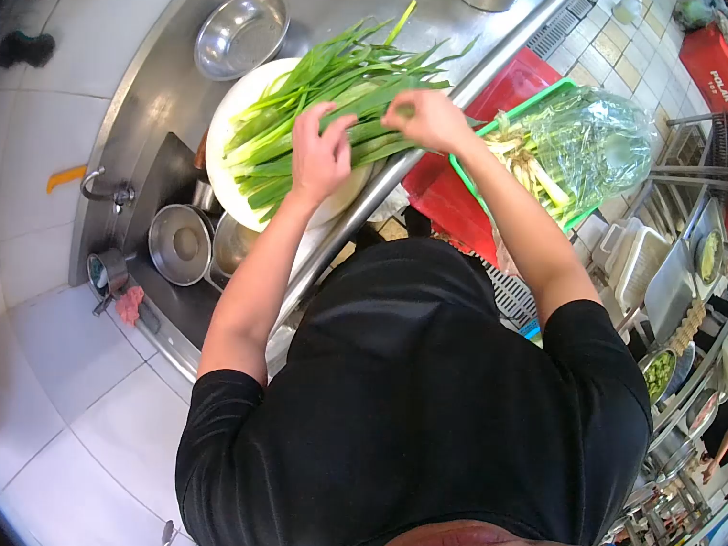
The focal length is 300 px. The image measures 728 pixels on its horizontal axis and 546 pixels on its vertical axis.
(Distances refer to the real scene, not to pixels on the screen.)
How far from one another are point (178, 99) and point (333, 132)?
1.879 ft

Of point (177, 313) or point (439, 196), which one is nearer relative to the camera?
point (439, 196)

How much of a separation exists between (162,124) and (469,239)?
0.982 meters

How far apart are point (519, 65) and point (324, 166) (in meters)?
0.783

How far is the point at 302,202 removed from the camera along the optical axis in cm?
41.8

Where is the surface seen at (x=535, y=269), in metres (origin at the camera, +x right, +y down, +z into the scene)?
(0.222, -0.002, 0.338)

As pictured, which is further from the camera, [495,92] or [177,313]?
[177,313]

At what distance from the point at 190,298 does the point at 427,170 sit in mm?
916

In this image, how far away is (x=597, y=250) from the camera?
108.3 centimetres

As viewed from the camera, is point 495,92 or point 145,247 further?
point 145,247

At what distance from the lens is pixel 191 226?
87.9cm

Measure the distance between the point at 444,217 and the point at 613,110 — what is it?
23.73 inches

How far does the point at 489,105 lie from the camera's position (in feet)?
2.349

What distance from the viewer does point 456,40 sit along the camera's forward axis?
0.468 metres

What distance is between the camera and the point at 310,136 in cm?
37.1

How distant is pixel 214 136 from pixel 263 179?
166 mm

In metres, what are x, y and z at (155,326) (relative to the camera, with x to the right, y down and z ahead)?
(-0.700, 0.188, 0.801)

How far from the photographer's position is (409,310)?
31.8cm

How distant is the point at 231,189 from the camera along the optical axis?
532 millimetres

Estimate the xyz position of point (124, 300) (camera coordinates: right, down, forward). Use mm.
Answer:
(-830, 108, 766)

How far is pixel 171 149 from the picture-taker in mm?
710
